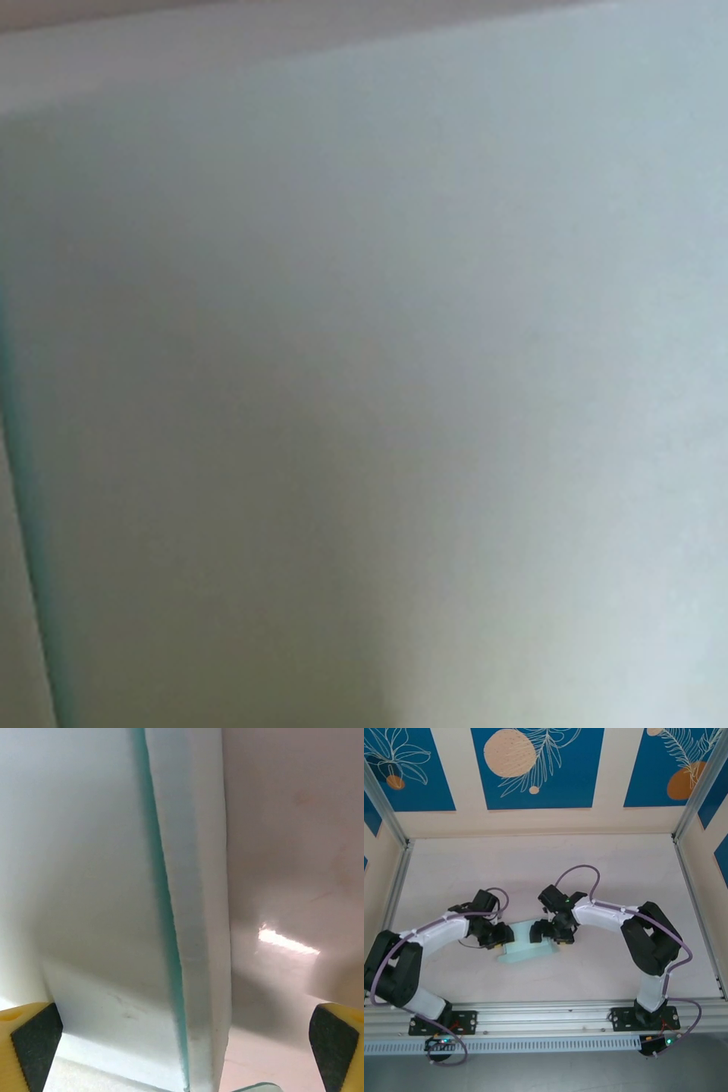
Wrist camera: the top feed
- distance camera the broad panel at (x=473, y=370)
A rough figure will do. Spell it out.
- Nine centimetres.
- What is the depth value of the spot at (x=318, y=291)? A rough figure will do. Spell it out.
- Eight centimetres.
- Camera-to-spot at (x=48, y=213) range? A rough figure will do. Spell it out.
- Seven centimetres.
